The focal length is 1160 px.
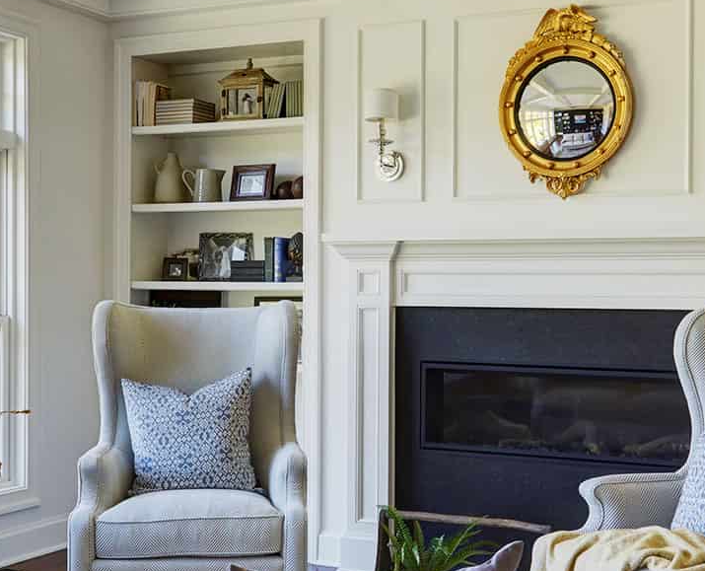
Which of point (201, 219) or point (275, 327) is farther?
point (201, 219)

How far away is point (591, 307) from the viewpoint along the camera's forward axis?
4574mm

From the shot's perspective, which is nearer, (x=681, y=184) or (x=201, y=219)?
(x=681, y=184)

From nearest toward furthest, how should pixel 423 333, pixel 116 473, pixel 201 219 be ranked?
pixel 116 473 < pixel 423 333 < pixel 201 219

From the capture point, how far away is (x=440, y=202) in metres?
4.86

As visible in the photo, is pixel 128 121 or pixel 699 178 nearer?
pixel 699 178

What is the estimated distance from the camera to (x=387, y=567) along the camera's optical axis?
131 inches

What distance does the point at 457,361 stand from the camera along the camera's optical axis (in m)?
4.84

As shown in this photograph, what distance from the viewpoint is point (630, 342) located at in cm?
452

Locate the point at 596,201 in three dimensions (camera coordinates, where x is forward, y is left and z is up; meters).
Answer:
(4.58, -0.96, 0.33)

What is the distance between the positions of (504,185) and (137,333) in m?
1.60

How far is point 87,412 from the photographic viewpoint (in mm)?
5432

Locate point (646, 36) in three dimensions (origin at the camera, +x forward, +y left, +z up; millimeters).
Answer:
(4515, -1131, 953)

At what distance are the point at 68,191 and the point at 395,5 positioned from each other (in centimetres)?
170

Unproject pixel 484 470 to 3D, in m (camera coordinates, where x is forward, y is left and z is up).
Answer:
(4.79, -0.55, -0.77)

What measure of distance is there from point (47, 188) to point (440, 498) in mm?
2208

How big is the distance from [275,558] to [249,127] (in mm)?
2328

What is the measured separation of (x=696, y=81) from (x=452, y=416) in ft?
5.57

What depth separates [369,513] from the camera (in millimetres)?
4904

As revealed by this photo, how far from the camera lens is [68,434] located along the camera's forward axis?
531 cm

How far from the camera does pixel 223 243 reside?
222 inches

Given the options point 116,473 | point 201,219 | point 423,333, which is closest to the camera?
point 116,473

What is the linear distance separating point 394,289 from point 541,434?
0.87 m
